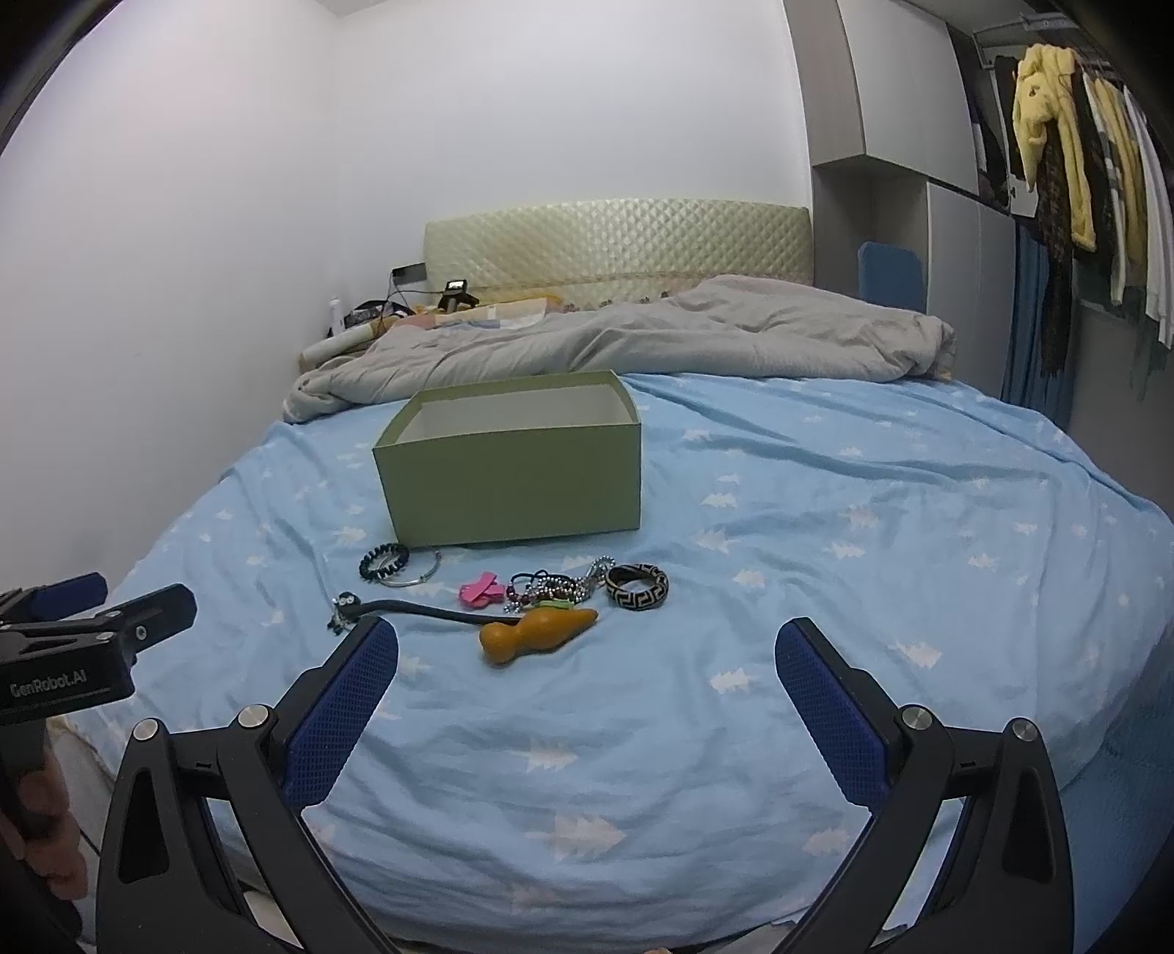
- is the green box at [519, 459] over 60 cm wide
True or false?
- False
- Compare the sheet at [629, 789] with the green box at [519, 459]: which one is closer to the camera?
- The sheet
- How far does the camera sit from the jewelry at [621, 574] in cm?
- 35.7 cm
